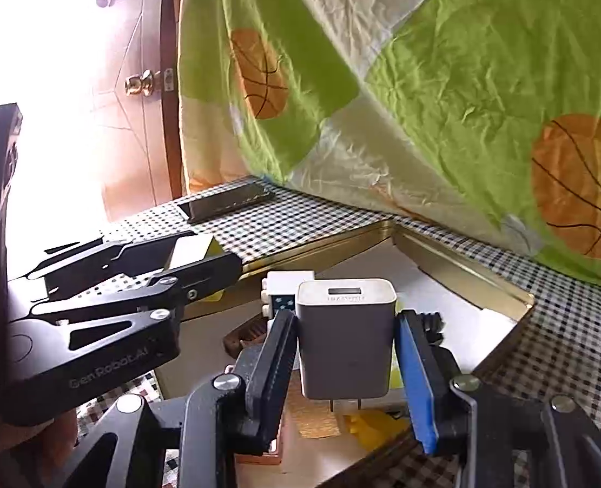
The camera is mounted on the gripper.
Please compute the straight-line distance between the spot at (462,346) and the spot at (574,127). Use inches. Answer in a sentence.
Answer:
As the crow flies, the spot at (462,346) to the spot at (574,127) is 10.1 inches.
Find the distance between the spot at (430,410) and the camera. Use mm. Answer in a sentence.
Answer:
The estimated depth of the spot at (430,410) from the camera is 69 millimetres.
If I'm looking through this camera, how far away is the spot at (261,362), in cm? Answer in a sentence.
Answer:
In this image, the depth of the spot at (261,362) is roughly 9.2 centimetres.
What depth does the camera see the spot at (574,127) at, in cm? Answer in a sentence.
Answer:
The range from the camera to the spot at (574,127) is 24.4 centimetres.
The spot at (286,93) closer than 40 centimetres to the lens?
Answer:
no
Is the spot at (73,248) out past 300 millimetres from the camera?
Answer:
no
